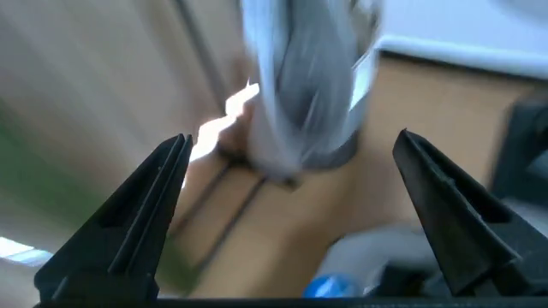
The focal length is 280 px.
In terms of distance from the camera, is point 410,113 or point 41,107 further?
point 410,113

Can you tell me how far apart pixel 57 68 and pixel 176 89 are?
341 mm

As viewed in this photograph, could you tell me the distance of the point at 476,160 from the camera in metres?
0.94

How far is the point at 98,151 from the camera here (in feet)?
2.64

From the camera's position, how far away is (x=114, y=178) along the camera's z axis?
0.88 meters

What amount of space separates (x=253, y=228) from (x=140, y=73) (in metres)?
0.60

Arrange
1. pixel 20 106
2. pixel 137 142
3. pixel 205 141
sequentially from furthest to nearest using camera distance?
pixel 205 141 > pixel 137 142 > pixel 20 106

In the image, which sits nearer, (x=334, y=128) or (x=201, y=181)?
(x=334, y=128)

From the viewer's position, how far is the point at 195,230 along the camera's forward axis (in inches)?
38.73

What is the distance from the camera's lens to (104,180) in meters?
0.86

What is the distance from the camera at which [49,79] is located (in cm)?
64.1

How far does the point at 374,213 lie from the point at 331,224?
14.5 centimetres

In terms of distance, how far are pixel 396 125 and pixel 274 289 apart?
2.410 feet

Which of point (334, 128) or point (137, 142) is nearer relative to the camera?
point (334, 128)

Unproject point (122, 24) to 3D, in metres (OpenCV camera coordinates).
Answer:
(-0.384, -0.340, 0.722)

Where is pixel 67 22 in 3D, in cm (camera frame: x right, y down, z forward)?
(-46.0, -29.9, 62.7)

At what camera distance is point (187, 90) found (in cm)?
97.4

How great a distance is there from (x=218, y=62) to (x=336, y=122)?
58.7 cm

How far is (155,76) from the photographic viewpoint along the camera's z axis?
0.85 m

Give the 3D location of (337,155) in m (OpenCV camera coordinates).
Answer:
(0.206, 0.002, 0.857)

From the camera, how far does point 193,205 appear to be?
1.04 metres

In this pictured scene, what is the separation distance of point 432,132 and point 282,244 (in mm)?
668

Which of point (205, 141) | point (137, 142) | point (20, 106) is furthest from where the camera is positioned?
point (205, 141)
